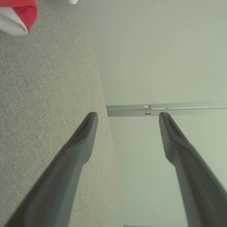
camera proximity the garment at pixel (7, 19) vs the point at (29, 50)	garment at pixel (7, 19)
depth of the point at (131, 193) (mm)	965
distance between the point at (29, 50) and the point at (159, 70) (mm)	615
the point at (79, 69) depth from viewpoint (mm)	284
